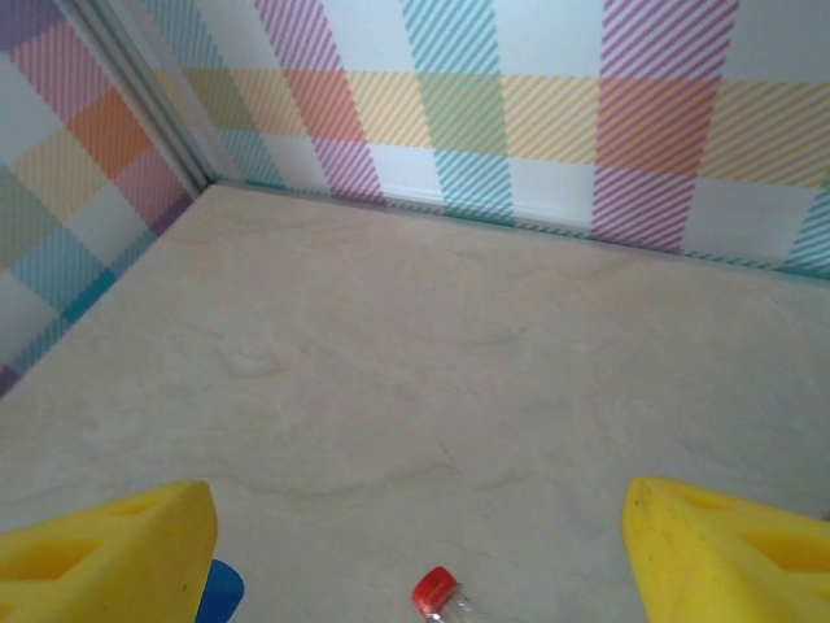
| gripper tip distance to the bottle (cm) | 26.6 |
